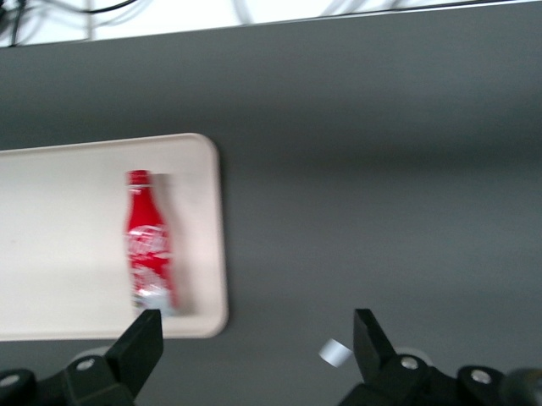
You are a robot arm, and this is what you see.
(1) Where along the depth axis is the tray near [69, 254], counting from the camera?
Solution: The tray near [69, 254] appears at a camera distance of 44.6 centimeters.
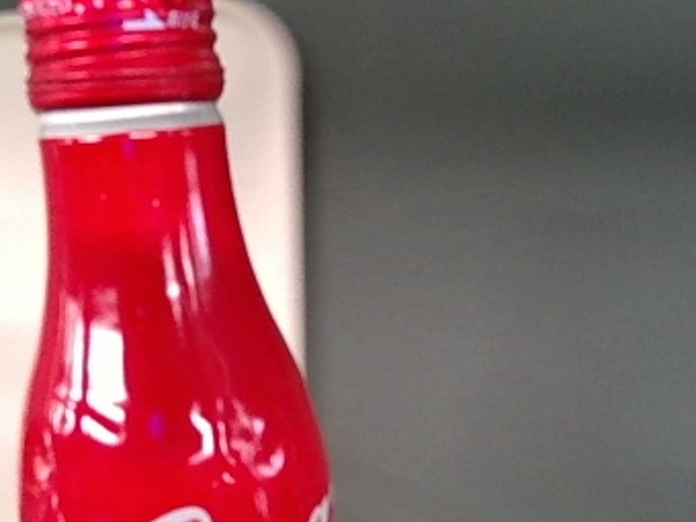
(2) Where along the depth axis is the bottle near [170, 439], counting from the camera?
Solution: The bottle near [170, 439] appears at a camera distance of 9.7 centimeters.
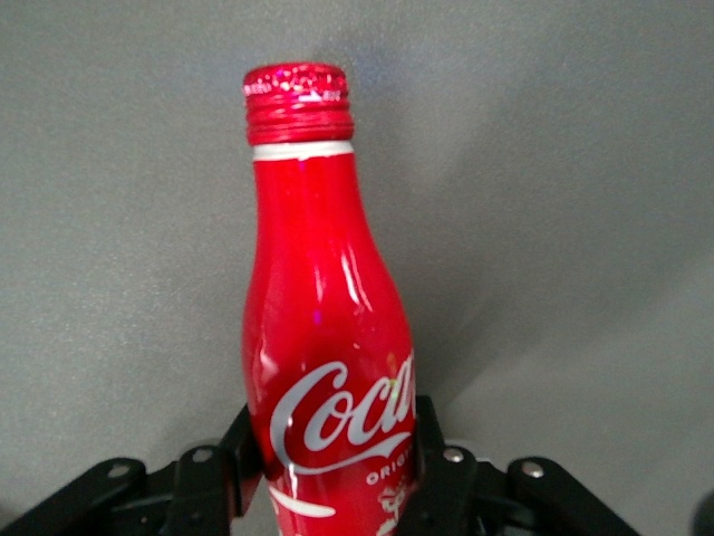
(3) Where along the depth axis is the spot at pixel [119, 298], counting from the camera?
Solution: The spot at pixel [119, 298] appears at a camera distance of 14.2 centimeters.
